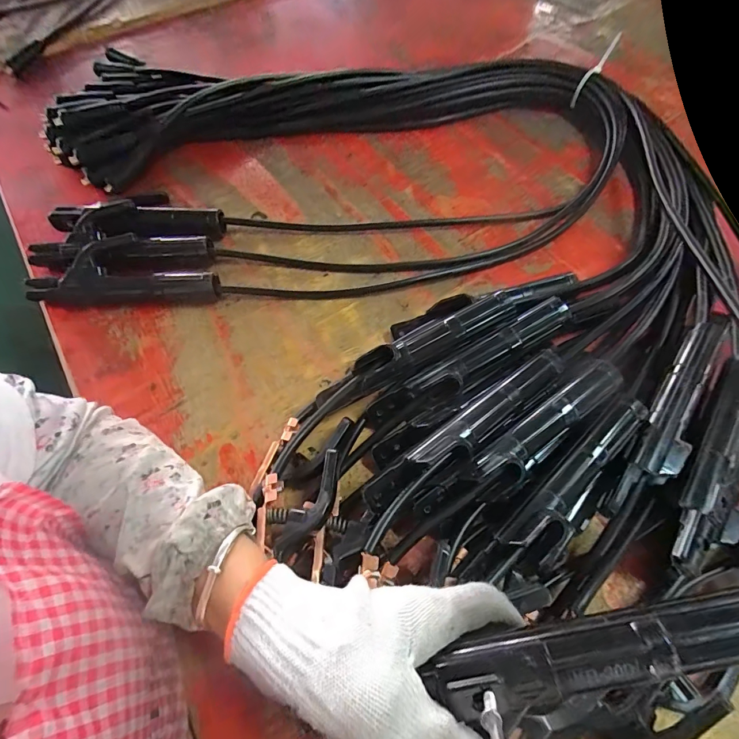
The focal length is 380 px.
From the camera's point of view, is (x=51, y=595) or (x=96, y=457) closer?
(x=51, y=595)

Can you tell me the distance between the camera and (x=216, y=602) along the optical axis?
0.194 metres

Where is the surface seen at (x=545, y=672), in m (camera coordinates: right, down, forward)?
(0.078, 0.135, 0.170)

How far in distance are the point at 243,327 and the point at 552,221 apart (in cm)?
36.9

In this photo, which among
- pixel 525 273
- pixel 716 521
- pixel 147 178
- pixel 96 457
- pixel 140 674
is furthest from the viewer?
pixel 147 178

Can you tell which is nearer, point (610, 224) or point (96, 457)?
point (96, 457)

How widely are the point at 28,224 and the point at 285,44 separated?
538 millimetres

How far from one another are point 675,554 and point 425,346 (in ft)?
0.751

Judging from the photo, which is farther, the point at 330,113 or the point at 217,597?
the point at 330,113

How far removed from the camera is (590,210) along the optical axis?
0.450 metres

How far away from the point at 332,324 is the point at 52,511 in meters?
0.266

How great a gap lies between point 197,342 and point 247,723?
31.1 centimetres

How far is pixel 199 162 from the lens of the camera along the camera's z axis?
494 mm

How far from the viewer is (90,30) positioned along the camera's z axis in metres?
0.597

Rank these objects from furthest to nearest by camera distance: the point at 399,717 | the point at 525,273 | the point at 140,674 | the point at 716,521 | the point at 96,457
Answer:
1. the point at 525,273
2. the point at 716,521
3. the point at 96,457
4. the point at 140,674
5. the point at 399,717

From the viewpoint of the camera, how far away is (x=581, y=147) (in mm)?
504

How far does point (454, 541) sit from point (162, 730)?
20.6 centimetres

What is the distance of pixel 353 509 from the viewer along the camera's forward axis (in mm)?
308

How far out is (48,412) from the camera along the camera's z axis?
0.232 meters

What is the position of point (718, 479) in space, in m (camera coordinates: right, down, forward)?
(0.255, 0.080, 0.279)

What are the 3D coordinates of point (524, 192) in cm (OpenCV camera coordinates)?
(19.3, -22.1, 47.5)

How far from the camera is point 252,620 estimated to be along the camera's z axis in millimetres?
175

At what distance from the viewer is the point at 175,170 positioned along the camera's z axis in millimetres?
485
